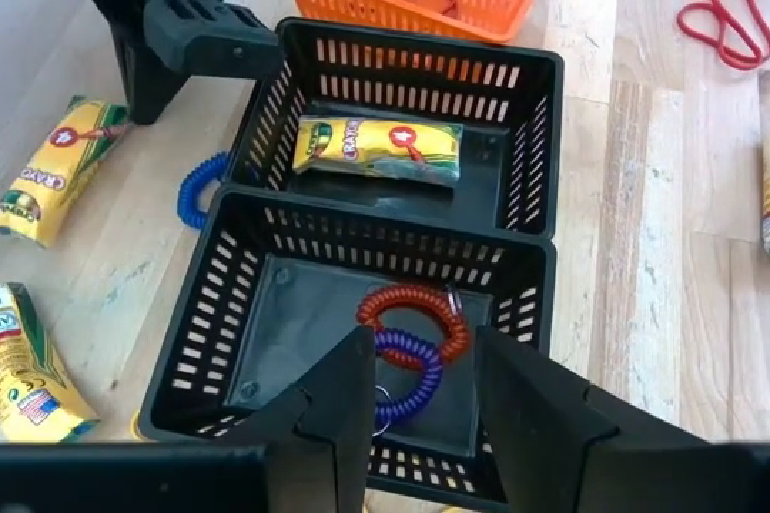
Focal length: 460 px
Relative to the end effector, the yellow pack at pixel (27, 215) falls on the left.
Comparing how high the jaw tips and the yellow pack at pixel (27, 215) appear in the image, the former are lower.
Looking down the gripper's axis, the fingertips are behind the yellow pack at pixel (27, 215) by 0.14 m.
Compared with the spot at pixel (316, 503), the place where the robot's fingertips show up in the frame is higher.
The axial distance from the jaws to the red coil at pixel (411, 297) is 0.12 m.
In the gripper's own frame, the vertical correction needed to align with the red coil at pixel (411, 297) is 0.04 m down.
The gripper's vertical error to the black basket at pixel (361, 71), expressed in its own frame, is 0.07 m up.
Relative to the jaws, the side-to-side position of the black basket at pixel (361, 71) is 0.02 m to the left.
